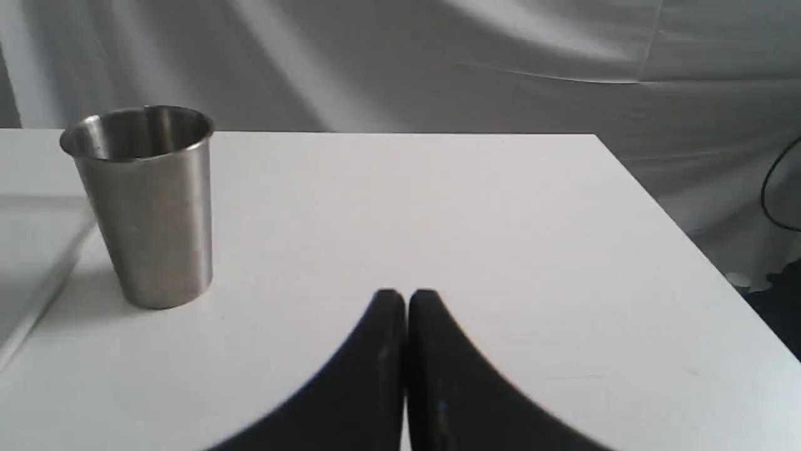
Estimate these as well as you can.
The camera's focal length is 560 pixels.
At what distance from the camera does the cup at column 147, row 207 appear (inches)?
Roughly 13.4 inches.

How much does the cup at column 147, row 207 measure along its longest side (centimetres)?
Estimated 13.3 centimetres.

